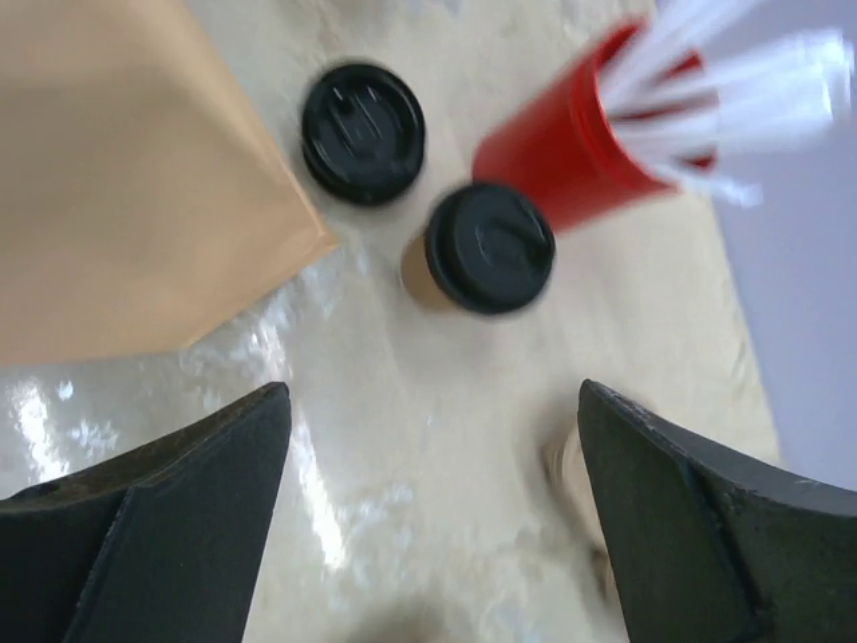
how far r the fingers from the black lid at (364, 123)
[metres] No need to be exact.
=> Approximately 0.28 m
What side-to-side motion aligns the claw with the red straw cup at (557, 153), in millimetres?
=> 78 mm to the right
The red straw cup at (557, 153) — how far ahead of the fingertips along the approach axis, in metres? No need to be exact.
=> Approximately 0.22 m
